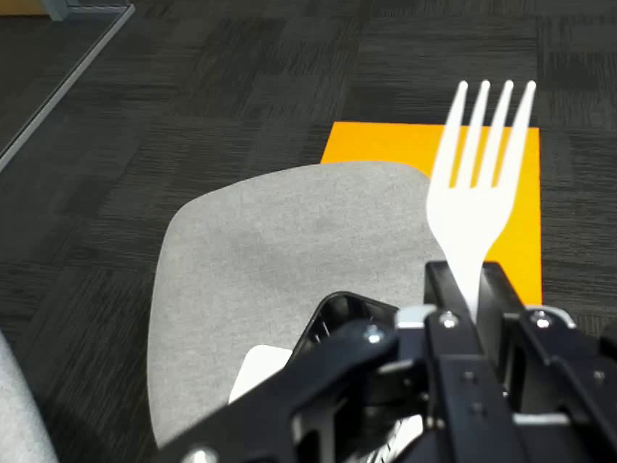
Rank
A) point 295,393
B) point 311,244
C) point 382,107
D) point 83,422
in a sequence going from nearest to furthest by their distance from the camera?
point 295,393
point 311,244
point 83,422
point 382,107

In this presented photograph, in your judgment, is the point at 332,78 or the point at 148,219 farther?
the point at 332,78

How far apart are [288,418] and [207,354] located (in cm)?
69.7

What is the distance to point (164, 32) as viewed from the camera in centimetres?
221.3

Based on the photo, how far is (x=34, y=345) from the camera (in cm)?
131.9

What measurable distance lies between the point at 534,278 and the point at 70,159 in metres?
1.431

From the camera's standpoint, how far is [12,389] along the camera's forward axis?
619mm

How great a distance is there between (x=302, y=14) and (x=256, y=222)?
1.504 m

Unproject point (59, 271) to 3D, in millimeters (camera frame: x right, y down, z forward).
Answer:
(-641, 106, 1460)

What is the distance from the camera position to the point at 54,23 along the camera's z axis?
2390 mm

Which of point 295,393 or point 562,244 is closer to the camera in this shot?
point 295,393

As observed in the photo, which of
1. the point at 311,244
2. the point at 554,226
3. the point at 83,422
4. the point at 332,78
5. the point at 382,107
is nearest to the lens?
the point at 311,244

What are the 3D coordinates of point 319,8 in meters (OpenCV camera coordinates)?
(0.049, -0.890, 2.152)

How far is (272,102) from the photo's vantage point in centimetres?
180.2

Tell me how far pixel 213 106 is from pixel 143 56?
0.479 m

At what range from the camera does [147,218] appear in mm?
1535

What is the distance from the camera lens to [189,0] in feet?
7.741

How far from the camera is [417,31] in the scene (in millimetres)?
1935

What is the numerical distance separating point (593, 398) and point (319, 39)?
6.742 ft

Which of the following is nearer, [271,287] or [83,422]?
[271,287]

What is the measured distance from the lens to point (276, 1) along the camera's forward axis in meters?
2.240

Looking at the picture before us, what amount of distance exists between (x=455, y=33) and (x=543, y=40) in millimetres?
306

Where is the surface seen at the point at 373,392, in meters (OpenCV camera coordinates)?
(0.015, 0.036, 0.118)
